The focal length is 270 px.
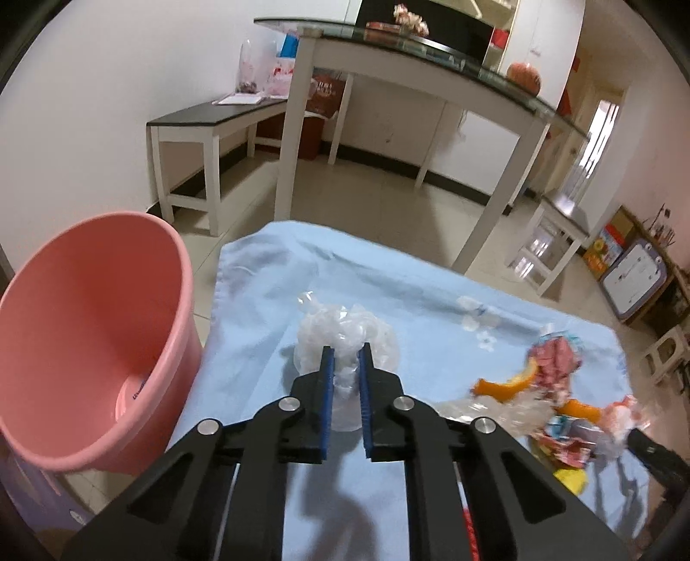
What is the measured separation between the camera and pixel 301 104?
1.756ft

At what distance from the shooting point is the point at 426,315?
0.210 metres

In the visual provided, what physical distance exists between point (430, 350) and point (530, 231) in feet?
4.178

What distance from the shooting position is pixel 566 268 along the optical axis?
155.0 centimetres

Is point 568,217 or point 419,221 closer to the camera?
point 568,217

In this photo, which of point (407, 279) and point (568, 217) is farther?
point (568, 217)

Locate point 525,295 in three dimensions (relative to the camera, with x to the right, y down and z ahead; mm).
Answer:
(921, 56, 1150)

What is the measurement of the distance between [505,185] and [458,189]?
127.8cm

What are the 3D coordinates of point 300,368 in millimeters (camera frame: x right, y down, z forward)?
(-25, 46, 139)

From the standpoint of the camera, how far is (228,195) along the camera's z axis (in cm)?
114.6

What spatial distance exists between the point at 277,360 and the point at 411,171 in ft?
5.981

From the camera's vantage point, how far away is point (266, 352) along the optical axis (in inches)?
6.25

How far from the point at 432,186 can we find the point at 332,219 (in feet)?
3.212

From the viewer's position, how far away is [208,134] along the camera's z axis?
24.80 inches

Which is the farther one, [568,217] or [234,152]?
[234,152]

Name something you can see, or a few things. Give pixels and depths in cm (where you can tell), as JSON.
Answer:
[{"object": "pink bucket", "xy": [92, 328]}, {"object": "blue cloth", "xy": [258, 281], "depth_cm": 18.7}, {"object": "crumpled clear plastic bag", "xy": [342, 335]}]

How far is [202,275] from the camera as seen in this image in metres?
0.788

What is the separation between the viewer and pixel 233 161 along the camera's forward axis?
4.466 ft
